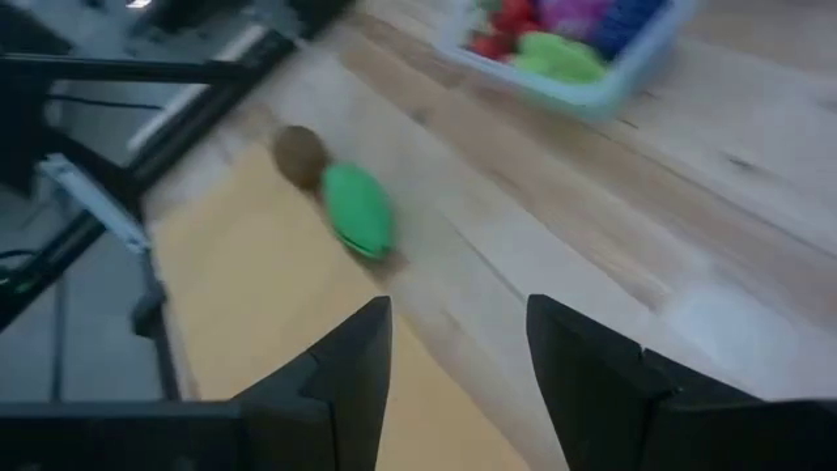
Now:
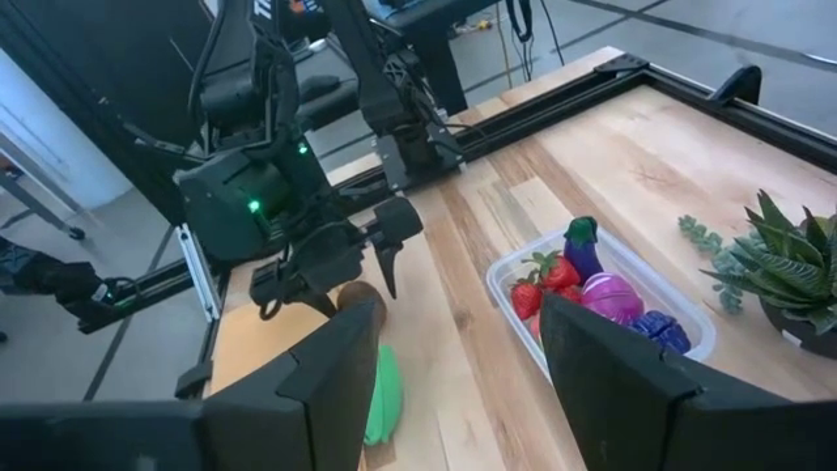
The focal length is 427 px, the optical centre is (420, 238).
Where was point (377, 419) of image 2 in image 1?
[372, 225]
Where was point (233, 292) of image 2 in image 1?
[152, 220]
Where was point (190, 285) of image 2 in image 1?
[101, 230]
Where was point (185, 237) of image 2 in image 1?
[66, 170]
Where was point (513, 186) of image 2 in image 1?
out of view
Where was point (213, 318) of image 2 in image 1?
[143, 248]
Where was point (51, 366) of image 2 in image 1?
out of view
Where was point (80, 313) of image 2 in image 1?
out of view
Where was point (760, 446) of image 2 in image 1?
on the gripper
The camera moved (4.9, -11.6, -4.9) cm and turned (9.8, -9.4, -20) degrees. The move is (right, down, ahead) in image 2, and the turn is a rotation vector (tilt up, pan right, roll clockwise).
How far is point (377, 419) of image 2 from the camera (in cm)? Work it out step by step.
Same point in image 1: (372, 225)
Lens distortion: small
Corrected for the turn = (372, 225) rotated by (-9.8, 9.4, 20) degrees = (436, 293)
Parallax in y = 293 - 419 = -126 px
Pixels from centre = 293 - 238 = 55 px
Depth = (focal length * move down - pixels from centre * move ahead) / parallax = (427 * (-11.6) - 55 * (-4.9)) / (-126) = (-4953.2 - (-269.5)) / (-126) = -4683.7 / (-126) = 37.2 cm
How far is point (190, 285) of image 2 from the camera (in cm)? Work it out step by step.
Same point in image 1: (101, 230)
Lens distortion: small
Corrected for the turn = (101, 230) rotated by (-9.8, 9.4, 20) degrees = (207, 213)
Parallax in y = 213 - 285 = -72 px
Pixels from centre = 213 - 238 = -25 px
Depth = (focal length * move down - pixels from centre * move ahead) / parallax = (427 * (-11.6) - (-25) * (-4.9)) / (-72) = (-4953.2 - 122.5) / (-72) = -5075.7 / (-72) = 70.5 cm
